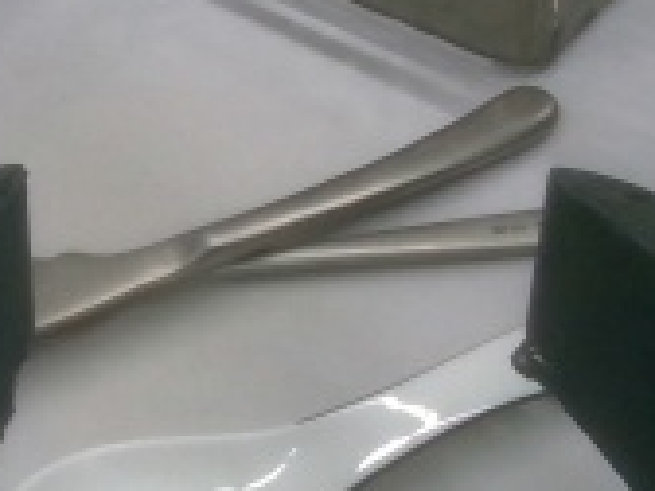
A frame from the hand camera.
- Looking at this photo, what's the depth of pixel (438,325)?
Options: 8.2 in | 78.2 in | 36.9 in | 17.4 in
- 8.2 in
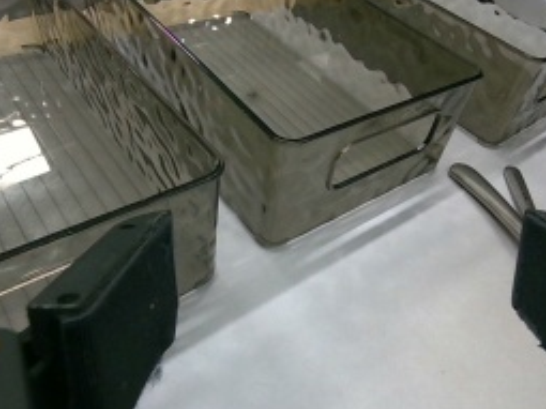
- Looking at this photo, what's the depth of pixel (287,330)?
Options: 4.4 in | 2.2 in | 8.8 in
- 8.8 in
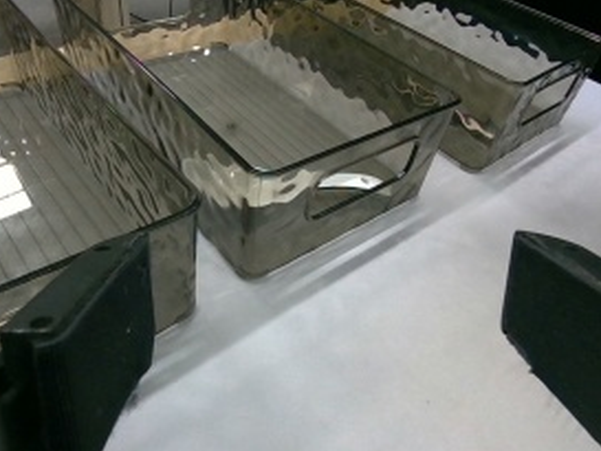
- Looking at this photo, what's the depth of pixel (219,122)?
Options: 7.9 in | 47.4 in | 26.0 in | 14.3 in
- 14.3 in
